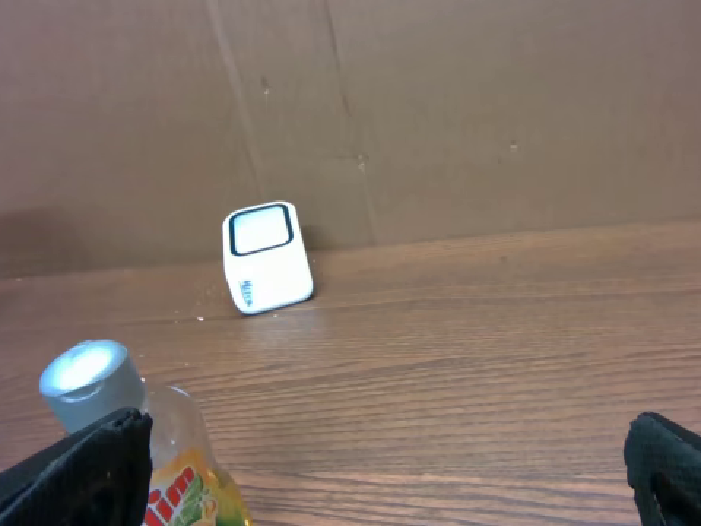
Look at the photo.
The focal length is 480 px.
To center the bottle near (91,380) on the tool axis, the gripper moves 5 in left and 2 in down.
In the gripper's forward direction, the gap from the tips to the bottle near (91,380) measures 3 in.
